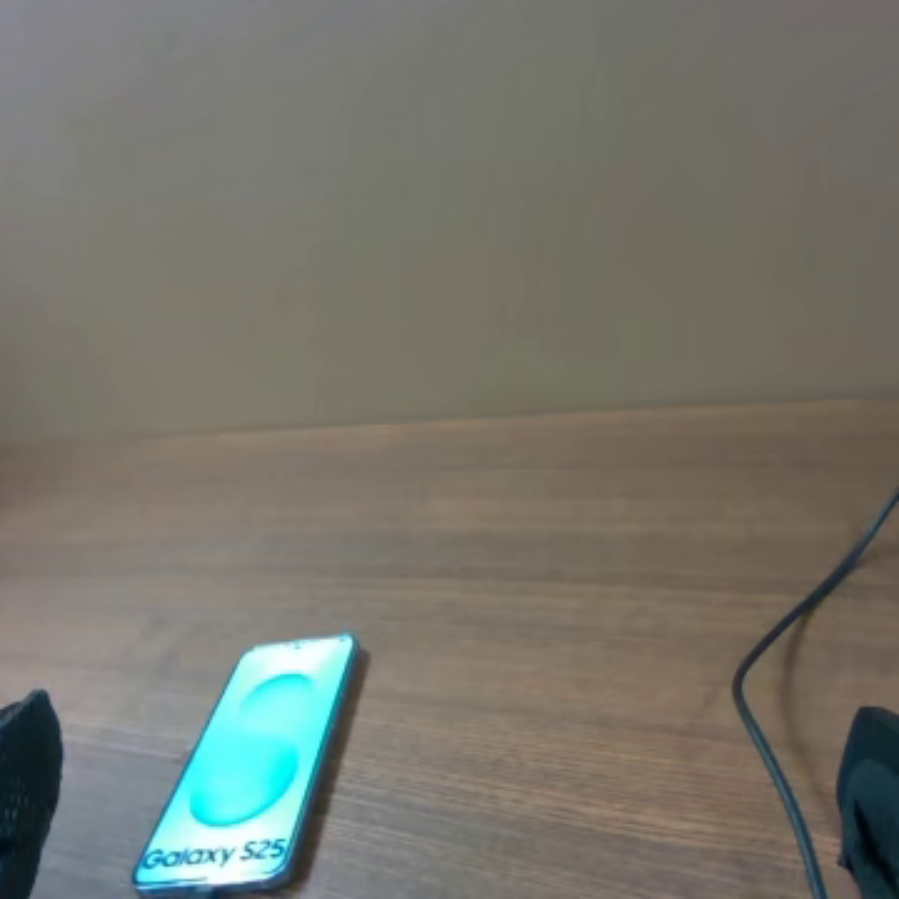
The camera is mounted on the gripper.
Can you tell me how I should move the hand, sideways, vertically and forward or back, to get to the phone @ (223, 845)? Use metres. 0.092 metres left / 0.208 metres down / 0.155 metres forward
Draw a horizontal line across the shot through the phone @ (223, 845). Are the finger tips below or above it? above
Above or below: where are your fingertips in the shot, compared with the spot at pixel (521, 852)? above
